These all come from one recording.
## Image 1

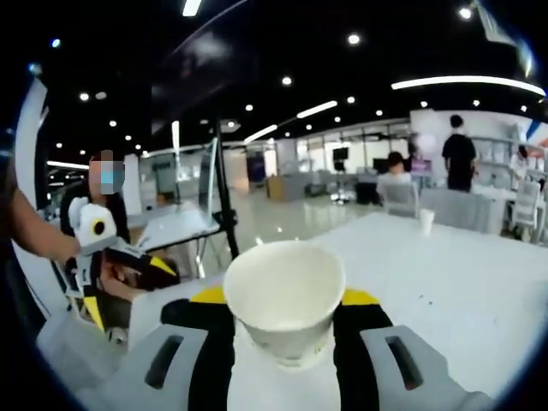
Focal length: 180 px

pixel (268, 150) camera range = 547 cm
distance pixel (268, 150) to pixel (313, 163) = 148 cm
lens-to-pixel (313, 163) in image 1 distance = 561 cm
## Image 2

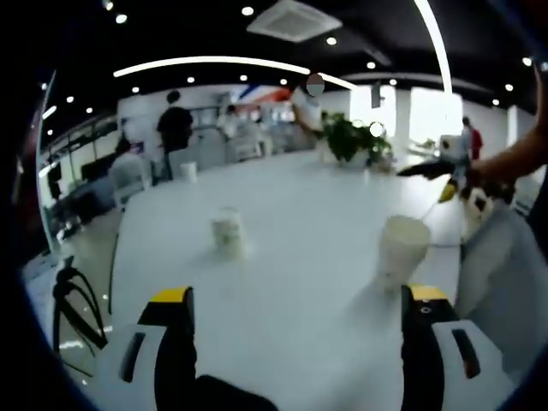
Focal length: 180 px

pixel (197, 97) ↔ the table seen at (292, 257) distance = 486 cm
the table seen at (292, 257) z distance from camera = 33 cm
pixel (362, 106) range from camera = 481 cm
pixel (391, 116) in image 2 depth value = 428 cm
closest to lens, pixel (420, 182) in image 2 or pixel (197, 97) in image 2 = pixel (420, 182) in image 2
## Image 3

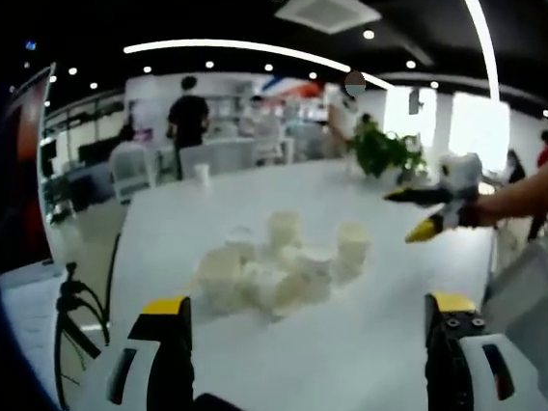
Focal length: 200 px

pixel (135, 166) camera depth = 171 cm
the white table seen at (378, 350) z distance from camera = 20 cm
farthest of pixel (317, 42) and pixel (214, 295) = pixel (317, 42)
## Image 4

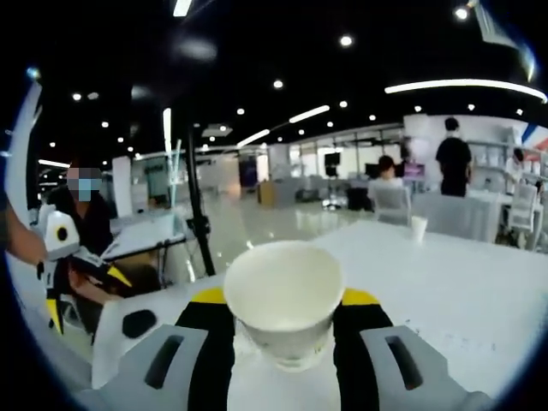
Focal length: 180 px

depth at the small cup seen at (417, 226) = 56 cm
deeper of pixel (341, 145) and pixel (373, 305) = pixel (341, 145)
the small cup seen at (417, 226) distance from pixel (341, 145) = 542 cm
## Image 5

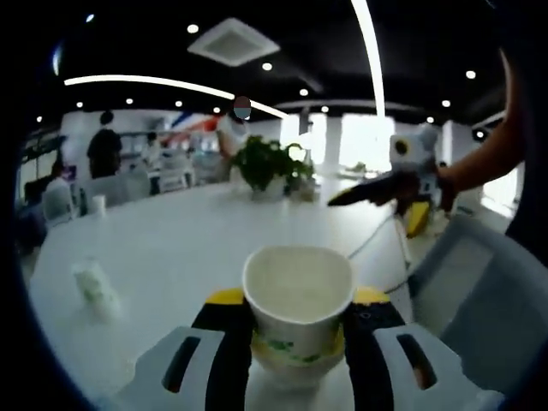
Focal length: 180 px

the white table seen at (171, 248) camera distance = 35 cm
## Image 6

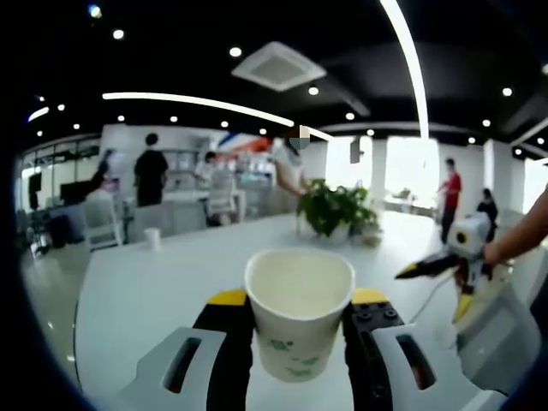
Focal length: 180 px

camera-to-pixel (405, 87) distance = 216 cm
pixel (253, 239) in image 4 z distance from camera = 304 cm
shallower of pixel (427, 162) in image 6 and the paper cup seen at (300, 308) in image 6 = the paper cup seen at (300, 308) in image 6
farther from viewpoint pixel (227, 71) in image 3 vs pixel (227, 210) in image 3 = pixel (227, 71) in image 3
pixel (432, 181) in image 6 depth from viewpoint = 382 cm
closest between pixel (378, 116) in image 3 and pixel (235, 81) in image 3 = pixel (235, 81) in image 3
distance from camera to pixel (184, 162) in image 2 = 90 cm
